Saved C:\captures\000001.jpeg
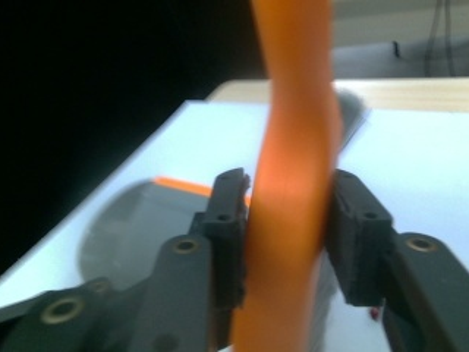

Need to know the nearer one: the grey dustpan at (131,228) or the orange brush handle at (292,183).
It's the orange brush handle.
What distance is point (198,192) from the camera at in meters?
About 0.366 m.
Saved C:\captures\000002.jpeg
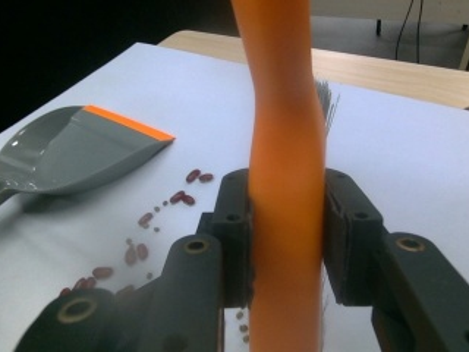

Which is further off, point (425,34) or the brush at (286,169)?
Farther: point (425,34)
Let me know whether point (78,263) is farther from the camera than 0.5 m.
No
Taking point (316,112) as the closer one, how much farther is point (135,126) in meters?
0.313 m farther.
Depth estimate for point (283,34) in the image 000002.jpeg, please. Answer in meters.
Close to 0.076 m.
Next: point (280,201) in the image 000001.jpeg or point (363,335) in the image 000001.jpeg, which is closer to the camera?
Pretty sure it's point (280,201) in the image 000001.jpeg.
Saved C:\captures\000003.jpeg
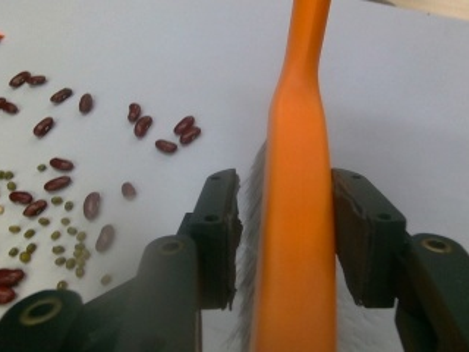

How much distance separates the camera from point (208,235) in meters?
That's 0.075 m.
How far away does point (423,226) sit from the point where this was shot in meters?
Depth: 0.157 m.
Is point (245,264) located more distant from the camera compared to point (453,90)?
No
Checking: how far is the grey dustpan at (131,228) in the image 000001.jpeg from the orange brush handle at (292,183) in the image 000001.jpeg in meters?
I'd say 0.318 m.
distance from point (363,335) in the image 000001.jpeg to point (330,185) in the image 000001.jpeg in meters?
They're about 0.162 m apart.
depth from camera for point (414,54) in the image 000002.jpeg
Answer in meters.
Around 1.465 m.
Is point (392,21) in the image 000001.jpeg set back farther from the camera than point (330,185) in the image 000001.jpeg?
Yes
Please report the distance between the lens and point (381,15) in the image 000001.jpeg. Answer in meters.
I'd say 1.262 m.
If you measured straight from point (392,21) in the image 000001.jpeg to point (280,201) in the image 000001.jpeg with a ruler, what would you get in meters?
1.478 m
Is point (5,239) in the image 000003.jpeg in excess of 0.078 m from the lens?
Yes
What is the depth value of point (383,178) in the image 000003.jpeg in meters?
I'd say 0.174 m.
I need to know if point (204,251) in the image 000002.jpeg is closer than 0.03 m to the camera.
No
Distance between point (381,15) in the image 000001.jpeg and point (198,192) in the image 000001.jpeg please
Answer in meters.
Roughly 1.296 m.
